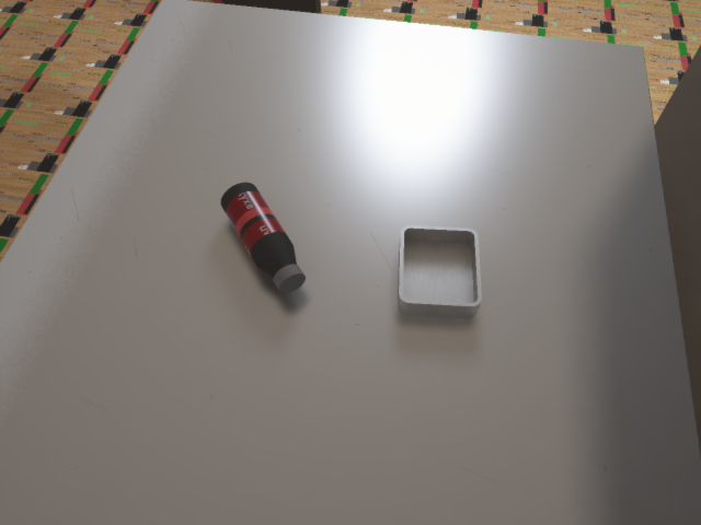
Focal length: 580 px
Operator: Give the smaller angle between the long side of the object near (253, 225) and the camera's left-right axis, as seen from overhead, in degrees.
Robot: 60°
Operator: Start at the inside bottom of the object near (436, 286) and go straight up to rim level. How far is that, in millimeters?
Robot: 21 mm
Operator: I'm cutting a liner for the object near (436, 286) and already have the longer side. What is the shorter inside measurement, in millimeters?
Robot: 74 mm
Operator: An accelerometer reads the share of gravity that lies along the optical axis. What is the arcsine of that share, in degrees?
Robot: 57°
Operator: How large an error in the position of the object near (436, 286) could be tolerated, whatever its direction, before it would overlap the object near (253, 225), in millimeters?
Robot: 95 mm
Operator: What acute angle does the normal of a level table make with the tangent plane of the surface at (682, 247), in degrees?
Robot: 0°
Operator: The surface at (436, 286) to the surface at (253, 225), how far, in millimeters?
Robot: 200 mm
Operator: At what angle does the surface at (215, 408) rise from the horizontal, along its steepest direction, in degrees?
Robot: 0°
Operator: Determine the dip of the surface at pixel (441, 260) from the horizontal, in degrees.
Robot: 0°
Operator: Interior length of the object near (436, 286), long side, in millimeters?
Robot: 88 mm
